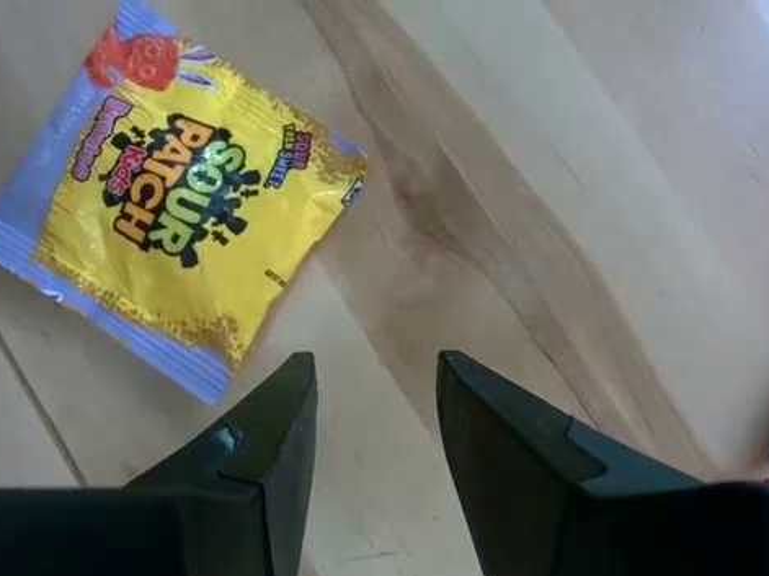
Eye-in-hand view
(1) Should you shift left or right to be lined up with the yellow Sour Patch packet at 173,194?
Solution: left
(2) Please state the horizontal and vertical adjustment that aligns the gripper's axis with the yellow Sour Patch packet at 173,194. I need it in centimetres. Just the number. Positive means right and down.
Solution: (-5.3, -3.1)
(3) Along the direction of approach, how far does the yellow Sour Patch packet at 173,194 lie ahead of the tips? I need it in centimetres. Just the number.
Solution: 3.9
